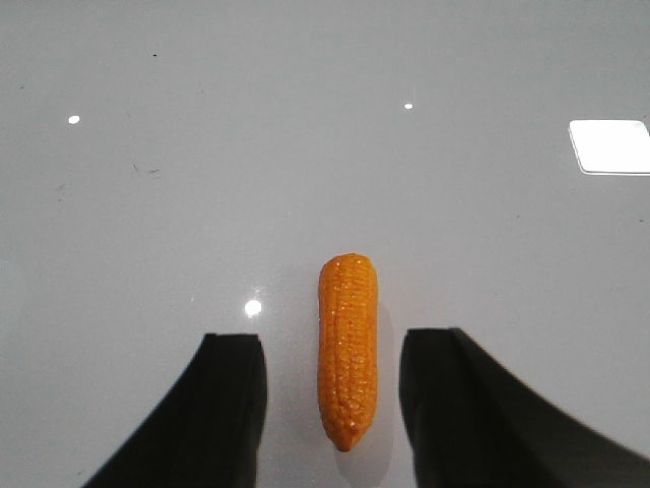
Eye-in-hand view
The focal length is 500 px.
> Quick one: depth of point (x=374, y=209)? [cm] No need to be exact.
That's 45 cm.
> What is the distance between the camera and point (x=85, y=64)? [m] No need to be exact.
0.65 m or so.
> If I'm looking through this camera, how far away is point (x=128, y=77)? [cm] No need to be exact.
I'd say 62 cm.
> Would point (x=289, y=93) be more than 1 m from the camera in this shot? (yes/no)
no
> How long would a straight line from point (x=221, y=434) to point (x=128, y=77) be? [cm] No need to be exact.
Around 62 cm, point to point.
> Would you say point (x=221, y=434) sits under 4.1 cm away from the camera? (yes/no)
no
